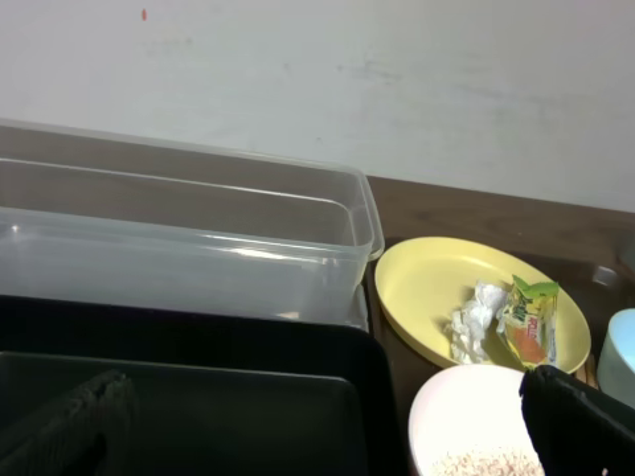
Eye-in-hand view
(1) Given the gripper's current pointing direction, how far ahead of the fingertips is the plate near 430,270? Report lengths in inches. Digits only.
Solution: 11.6
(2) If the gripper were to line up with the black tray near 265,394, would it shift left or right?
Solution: left
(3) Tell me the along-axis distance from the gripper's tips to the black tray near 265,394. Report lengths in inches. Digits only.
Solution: 5.4
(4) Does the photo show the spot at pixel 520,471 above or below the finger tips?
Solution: below
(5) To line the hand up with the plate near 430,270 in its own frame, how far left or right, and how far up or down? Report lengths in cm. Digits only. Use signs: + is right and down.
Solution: [10.2, 14.1]
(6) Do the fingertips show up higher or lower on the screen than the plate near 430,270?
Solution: lower
